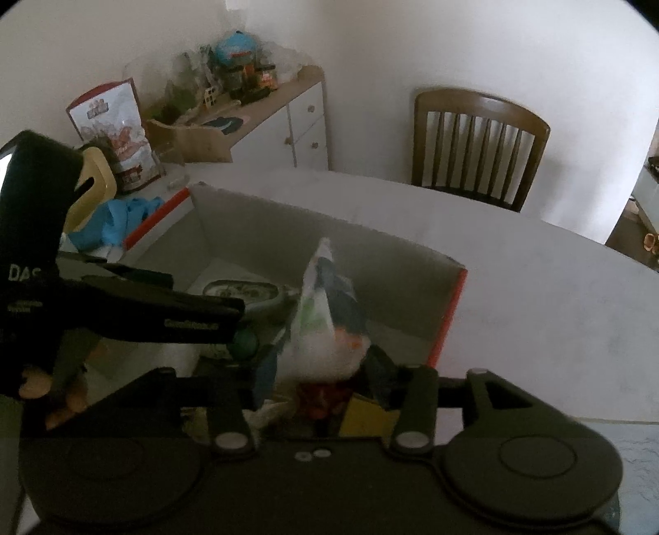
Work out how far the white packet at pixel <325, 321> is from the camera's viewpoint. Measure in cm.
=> Depth: 12.7 cm.
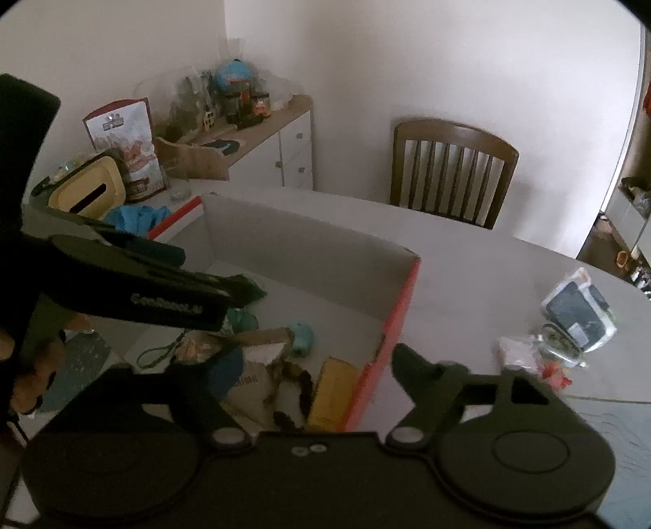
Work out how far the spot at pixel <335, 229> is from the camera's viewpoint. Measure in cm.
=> Depth: 29.1 cm.
